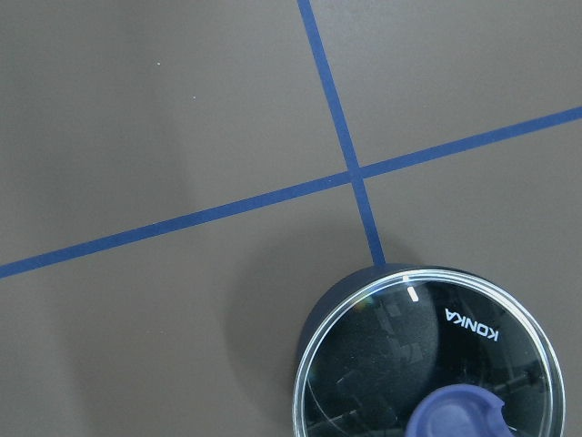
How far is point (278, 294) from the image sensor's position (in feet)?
1.158

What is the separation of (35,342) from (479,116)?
41.6cm

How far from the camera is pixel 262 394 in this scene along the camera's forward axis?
13.86 inches

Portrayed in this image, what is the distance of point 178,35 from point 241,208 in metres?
0.154

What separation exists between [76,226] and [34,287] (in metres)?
0.061

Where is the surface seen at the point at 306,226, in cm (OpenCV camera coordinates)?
(1.3, 0.5, 35.4)

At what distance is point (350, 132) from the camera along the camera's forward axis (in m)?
0.356

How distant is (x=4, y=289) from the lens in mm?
346

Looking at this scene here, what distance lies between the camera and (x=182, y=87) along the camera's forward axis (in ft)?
1.152

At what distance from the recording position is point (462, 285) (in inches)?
11.45

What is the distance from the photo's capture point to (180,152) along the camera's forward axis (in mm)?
351

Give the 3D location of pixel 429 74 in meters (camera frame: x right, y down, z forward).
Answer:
(0.118, -0.124, 0.358)

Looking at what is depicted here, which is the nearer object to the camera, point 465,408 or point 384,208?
point 465,408

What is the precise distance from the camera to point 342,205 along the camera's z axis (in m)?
0.355

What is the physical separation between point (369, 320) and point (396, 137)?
0.153 m

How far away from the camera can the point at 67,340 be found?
348mm

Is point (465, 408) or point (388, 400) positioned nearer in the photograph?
point (465, 408)

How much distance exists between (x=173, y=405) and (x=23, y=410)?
0.124m

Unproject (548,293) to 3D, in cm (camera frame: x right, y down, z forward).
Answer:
(22.1, 6.3, 36.0)

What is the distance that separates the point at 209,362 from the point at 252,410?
0.053m
